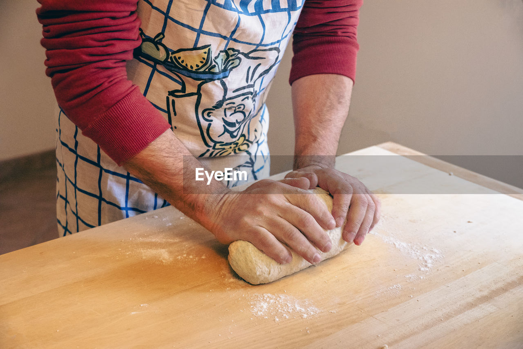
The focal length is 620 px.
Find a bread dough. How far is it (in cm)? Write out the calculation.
Position in the image: (269, 266)
Opposite edges: (237, 272), (340, 227)
Apparent size = √((340 − 237)² + (272 − 227)²) = 112 px
Actual size ≈ 18.0 cm
Depth = focal length × actual size / apparent size = 620 × 18.0 / 112 = 99.6 cm
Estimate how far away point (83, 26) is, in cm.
95.7
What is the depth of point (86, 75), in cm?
98.9
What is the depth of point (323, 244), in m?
1.01
